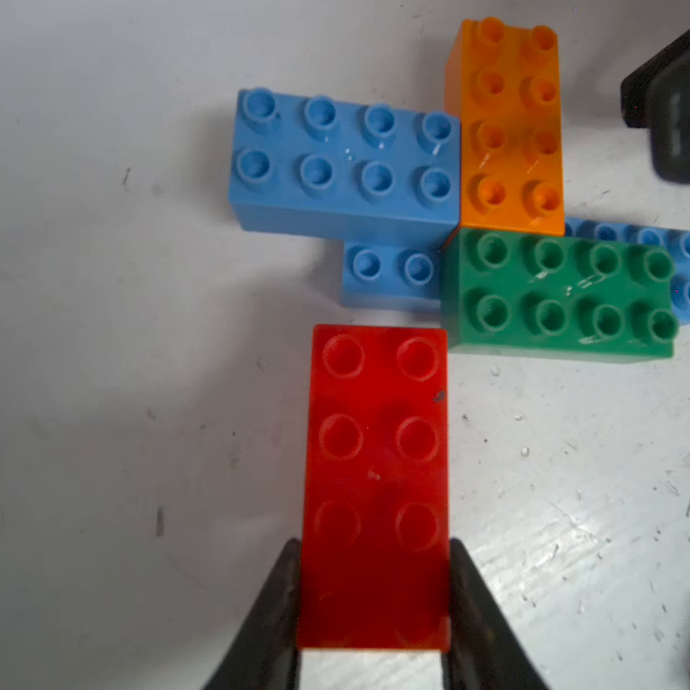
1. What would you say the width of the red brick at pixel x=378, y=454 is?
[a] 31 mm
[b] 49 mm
[a]
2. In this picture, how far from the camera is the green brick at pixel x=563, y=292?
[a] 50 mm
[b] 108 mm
[b]
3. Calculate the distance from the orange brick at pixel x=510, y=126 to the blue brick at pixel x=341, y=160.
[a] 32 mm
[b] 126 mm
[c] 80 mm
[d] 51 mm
[d]
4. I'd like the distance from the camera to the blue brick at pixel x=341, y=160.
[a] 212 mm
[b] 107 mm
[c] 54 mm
[b]
